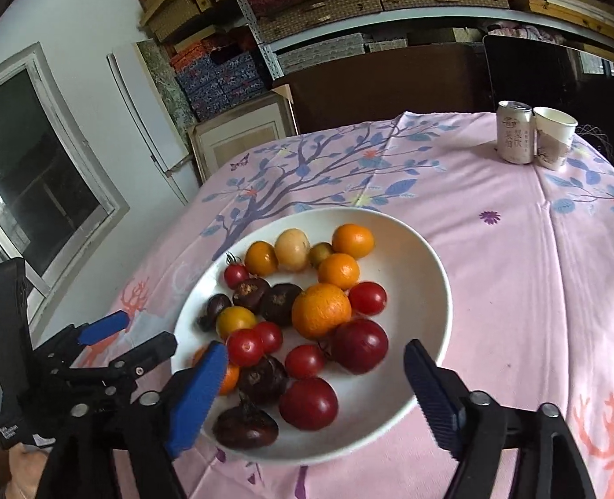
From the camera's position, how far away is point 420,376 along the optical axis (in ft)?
0.281

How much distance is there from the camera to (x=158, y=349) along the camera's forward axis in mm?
150

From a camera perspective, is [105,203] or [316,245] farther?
[105,203]

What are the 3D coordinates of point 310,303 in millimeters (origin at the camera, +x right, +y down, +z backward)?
(3, 40, -197)

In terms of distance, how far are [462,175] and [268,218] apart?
290 mm

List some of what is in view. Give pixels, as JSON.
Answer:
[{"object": "white paper cup", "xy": [555, 137]}]

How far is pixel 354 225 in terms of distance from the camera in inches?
9.92

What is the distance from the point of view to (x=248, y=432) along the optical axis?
0.143 meters

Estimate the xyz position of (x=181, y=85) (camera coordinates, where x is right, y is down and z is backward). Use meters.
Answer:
(-0.760, -1.004, -1.291)

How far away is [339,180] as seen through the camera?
16.64 inches

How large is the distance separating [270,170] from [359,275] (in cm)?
36.6

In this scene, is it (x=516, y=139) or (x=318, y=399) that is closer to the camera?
(x=318, y=399)

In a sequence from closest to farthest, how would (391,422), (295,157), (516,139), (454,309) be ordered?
(391,422) → (454,309) → (516,139) → (295,157)

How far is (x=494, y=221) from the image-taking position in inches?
9.76

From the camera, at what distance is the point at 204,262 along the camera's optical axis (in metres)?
0.382

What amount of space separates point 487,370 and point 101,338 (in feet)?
1.083

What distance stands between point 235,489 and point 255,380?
9.7cm

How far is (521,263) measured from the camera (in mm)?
199
